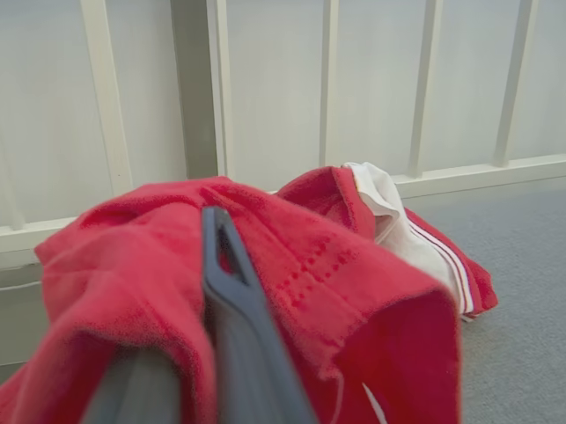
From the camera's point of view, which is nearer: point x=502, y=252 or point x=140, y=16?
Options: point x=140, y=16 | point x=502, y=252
point x=502, y=252
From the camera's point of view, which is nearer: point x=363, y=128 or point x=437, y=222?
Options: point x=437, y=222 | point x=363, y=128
point x=437, y=222
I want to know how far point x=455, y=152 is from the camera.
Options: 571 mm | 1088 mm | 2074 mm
1088 mm
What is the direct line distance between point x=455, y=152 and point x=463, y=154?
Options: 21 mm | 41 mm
21 mm
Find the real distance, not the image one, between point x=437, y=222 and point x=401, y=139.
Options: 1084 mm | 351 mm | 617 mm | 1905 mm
617 mm
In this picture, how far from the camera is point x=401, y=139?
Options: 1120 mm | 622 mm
1120 mm
